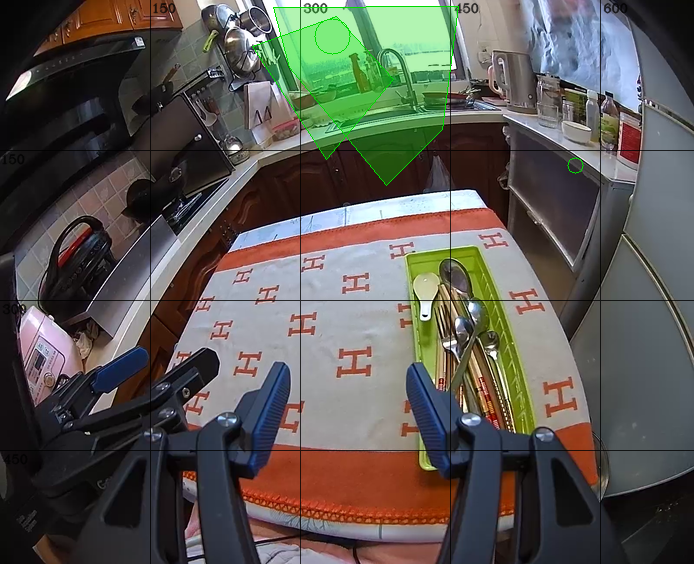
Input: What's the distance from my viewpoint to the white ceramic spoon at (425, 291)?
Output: 14.8 inches
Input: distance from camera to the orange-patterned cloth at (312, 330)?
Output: 15.9 inches
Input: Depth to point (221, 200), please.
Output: 29.6 inches
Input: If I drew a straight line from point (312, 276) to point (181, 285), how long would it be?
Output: 15.0 inches
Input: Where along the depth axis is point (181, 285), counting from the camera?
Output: 23.3 inches
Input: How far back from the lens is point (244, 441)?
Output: 2.9 inches
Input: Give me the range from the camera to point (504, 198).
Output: 40.3 inches
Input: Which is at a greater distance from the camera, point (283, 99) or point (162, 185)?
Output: point (283, 99)
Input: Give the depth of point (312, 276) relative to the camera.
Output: 19.3 inches
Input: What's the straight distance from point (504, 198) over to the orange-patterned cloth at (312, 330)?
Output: 44.4 inches
